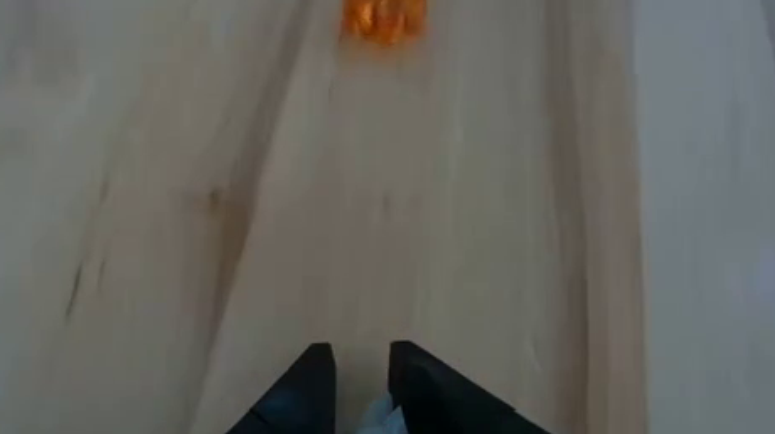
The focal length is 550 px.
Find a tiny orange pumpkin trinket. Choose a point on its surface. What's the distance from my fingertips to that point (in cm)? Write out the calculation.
Where the fingertips would meet: at (361, 365), depth ≈ 10.9 cm
Tiny orange pumpkin trinket: at (386, 5), depth ≈ 14.6 cm
Ahead = object depth − fingertip depth = 14.6 − 10.9 = 3.7 cm
Right of the fingertips ≈ 1.0 cm
Down from the fingertips ≈ -9.0 cm
Straight-line distance = √(ahead² + right² + down²) = √(3.7² + 1.0² + (-9.0)²) = 9.8 cm
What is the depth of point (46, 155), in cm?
12.7
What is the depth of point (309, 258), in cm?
12.4
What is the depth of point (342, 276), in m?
0.123
